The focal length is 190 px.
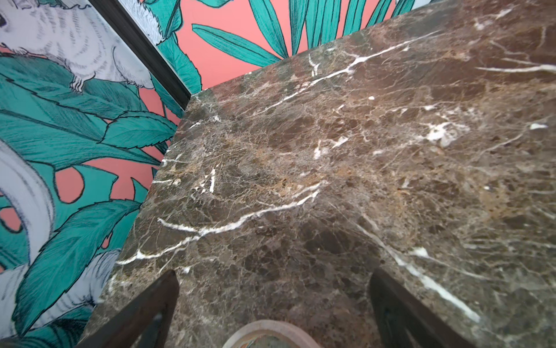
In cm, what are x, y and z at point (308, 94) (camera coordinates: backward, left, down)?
(-29.8, -5.5, -10.5)

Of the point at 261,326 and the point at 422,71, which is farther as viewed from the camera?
the point at 422,71

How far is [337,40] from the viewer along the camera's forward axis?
1.138 feet

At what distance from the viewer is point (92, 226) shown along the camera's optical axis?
0.295 meters

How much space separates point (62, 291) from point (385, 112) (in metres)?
0.458

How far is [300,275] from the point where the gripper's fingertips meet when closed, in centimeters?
8.7

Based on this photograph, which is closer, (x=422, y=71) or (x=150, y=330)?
(x=150, y=330)

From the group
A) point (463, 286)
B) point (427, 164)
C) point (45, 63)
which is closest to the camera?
point (463, 286)

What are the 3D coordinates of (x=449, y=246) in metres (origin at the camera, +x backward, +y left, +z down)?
(-0.142, -0.129, 0.054)

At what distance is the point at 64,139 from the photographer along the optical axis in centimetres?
28.0

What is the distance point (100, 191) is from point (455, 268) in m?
0.438

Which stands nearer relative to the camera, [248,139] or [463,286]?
[463,286]

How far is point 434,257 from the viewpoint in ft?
0.465

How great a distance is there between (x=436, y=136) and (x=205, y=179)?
0.908ft

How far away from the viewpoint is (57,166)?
268 millimetres

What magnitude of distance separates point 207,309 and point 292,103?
26.2cm

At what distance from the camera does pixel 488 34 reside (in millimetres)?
228

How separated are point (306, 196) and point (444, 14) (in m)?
0.319

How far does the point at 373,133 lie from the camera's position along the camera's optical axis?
8.54 inches

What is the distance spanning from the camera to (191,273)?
8.25 inches

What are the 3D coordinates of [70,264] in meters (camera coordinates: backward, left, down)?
(-0.266, 0.275, 0.124)

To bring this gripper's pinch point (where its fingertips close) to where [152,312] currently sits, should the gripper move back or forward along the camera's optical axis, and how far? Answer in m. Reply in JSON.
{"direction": "back", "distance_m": 0.019}

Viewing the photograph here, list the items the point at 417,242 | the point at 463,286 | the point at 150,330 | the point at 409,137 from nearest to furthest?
the point at 150,330
the point at 463,286
the point at 417,242
the point at 409,137

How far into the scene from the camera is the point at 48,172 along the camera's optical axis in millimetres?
259

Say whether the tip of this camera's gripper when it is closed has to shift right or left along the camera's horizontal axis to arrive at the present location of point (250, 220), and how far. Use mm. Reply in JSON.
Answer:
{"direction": "left", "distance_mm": 23}

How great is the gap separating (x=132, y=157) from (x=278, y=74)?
31.0 cm

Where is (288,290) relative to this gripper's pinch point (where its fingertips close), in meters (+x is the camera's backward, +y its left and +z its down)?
(-0.072, -0.015, 0.047)
